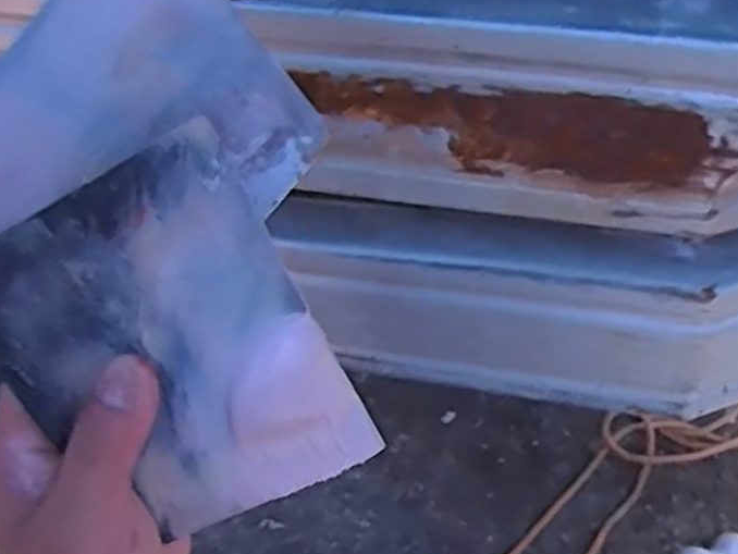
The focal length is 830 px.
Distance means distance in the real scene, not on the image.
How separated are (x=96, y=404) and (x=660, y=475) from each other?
3.807 ft

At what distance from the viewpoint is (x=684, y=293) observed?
0.400 metres

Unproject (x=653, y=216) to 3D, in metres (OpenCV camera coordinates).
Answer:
(0.131, -0.028, 0.385)

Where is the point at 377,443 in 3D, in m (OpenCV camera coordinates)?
(0.003, 0.063, 0.313)

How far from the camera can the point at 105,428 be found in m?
0.266

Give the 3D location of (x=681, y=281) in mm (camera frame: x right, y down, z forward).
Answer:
(150, 2, 402)

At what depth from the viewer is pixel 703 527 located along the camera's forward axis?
3.975ft

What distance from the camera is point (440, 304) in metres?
0.460

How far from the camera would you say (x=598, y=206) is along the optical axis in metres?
0.390

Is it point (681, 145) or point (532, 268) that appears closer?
point (681, 145)

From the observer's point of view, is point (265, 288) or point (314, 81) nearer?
point (265, 288)

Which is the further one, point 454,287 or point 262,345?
point 454,287

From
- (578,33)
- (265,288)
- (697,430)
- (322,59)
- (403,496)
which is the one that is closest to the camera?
(265,288)

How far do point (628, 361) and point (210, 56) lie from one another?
279 mm

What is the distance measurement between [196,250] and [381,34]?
141 mm

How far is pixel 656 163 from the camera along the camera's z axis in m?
0.368

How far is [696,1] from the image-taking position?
34.2cm

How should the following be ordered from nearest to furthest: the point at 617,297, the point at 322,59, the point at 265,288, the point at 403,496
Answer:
the point at 265,288 < the point at 322,59 < the point at 617,297 < the point at 403,496

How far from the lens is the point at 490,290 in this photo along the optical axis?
17.29 inches

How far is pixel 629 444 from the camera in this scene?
1.294 metres

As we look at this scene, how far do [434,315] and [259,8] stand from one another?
0.642 feet

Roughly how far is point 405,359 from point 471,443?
0.841 m

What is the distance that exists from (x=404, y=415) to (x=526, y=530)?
25.4cm
